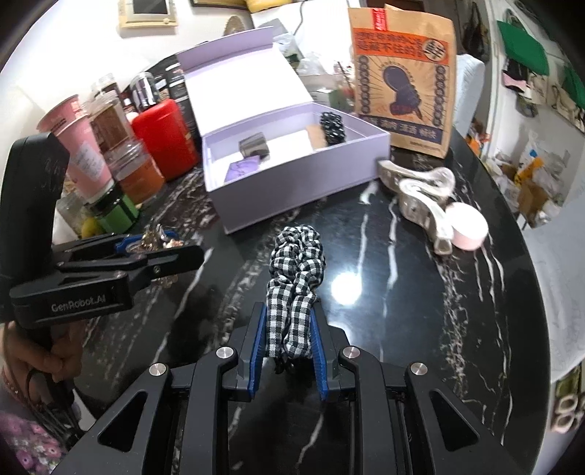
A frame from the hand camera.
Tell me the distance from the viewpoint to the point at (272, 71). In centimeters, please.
36.3 cm.

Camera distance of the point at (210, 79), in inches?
13.9 in.

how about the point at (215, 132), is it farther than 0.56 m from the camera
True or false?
False.

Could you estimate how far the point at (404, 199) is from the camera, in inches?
7.7 in.

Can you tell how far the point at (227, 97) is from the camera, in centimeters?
35.5 cm.

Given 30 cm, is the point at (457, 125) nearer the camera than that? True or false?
False.

